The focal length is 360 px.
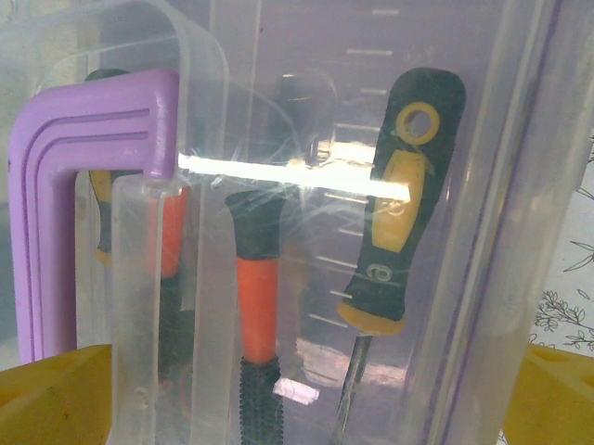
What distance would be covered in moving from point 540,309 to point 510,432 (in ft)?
0.310

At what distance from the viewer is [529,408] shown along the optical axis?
7.8cm

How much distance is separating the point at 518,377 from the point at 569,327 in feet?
0.335

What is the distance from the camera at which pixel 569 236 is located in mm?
150

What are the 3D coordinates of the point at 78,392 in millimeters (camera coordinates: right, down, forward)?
(-47, 36, 77)

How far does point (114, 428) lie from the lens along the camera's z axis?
0.087 meters

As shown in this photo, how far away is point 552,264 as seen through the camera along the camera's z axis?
15.5 cm

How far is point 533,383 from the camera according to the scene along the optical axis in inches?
3.00

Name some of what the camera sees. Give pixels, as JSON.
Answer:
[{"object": "screwdriver", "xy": [399, 205]}, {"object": "handle", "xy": [56, 185]}]

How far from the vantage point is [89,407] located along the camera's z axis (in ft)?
0.263

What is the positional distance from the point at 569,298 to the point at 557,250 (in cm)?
2.1

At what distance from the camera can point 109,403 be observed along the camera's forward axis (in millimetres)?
88

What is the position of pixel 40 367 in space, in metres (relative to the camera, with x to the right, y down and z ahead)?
(-0.055, 0.031, 0.077)

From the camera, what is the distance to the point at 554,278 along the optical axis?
15.5cm
